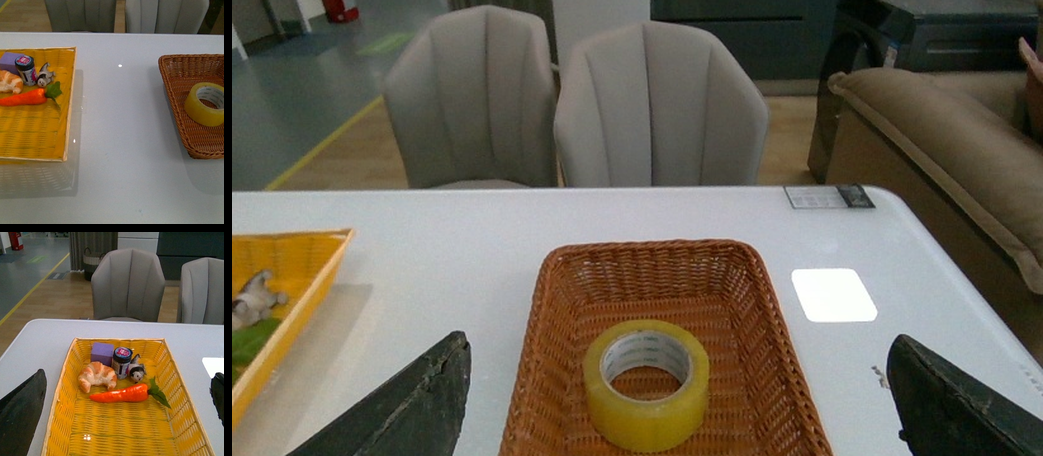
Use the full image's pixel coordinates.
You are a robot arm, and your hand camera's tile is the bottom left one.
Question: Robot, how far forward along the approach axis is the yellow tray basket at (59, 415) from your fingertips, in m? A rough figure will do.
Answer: 0.19

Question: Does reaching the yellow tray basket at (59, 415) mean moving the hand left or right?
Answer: left

